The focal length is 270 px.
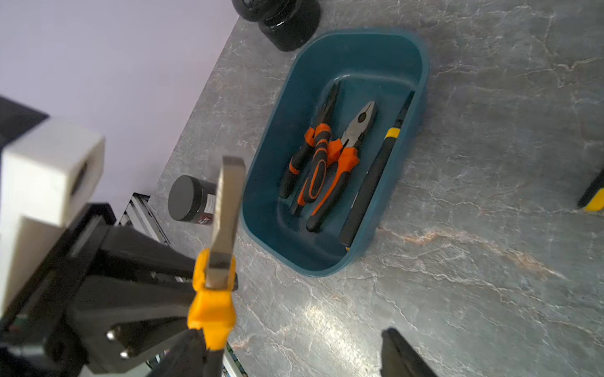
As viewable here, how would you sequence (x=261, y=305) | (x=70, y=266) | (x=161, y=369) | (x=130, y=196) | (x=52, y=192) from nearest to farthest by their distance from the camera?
(x=161, y=369), (x=52, y=192), (x=70, y=266), (x=261, y=305), (x=130, y=196)

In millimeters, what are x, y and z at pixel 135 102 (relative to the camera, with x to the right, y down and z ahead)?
(-345, -166, 544)

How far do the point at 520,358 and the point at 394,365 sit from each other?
214 mm

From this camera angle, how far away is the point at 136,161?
59.4 centimetres

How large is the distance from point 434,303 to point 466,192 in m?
0.10

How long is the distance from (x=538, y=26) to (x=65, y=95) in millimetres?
681

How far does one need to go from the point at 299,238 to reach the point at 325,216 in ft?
0.16

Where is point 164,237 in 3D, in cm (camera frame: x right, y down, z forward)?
(-27.3, 9.1, 52.1)

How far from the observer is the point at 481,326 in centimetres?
23.9

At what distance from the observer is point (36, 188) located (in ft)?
0.30

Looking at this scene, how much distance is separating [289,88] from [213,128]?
0.23 metres

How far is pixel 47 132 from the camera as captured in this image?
10.0 cm

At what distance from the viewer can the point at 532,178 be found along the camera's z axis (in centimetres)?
24.4

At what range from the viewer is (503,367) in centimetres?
22.6

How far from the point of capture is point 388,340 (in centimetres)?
9.0

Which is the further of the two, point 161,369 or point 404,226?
point 404,226

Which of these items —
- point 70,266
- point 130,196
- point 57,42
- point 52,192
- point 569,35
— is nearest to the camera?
point 52,192

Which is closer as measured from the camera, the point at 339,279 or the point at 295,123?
the point at 339,279

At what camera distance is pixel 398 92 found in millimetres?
319

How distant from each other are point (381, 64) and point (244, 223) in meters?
0.24

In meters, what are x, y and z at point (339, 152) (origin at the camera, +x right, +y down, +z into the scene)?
(0.045, -0.041, 0.333)

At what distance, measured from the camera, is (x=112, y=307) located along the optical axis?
0.416ft

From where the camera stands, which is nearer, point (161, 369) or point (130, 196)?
point (161, 369)
